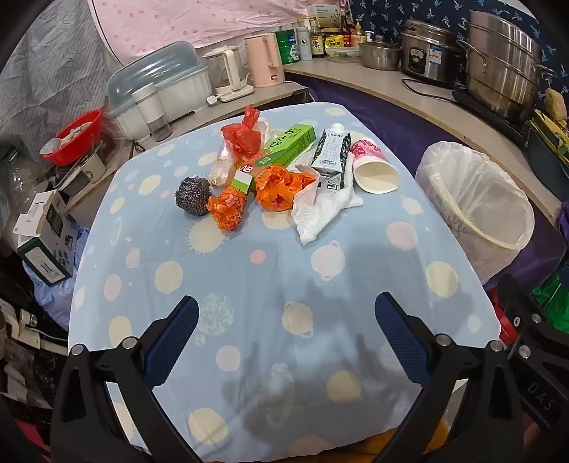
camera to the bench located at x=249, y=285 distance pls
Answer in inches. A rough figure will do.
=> Around 10 in
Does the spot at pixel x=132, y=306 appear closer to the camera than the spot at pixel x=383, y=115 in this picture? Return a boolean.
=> True
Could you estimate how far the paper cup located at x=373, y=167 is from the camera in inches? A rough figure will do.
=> Around 11 in
